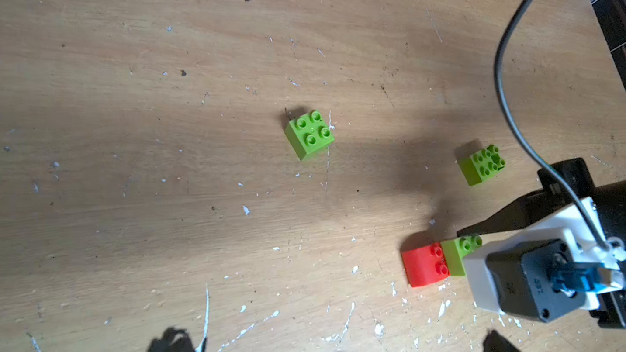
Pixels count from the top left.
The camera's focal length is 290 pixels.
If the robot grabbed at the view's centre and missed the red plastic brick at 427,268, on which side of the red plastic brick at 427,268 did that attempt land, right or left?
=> Left
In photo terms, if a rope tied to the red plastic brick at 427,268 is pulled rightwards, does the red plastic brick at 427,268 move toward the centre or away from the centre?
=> Away from the centre
